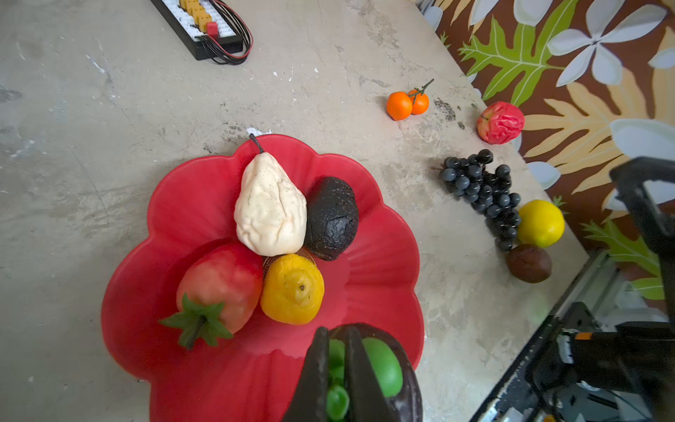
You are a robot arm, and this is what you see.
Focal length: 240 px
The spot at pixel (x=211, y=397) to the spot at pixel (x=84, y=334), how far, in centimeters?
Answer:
around 10.6 cm
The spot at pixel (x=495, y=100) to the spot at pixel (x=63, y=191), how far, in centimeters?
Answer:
around 80.5 cm
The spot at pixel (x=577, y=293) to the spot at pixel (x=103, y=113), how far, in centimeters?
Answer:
around 71.2 cm
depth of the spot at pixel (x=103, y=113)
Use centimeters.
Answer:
around 23.9 cm
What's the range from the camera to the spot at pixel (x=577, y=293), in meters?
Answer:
around 0.410 m
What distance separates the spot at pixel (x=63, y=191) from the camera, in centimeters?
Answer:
around 20.3 cm
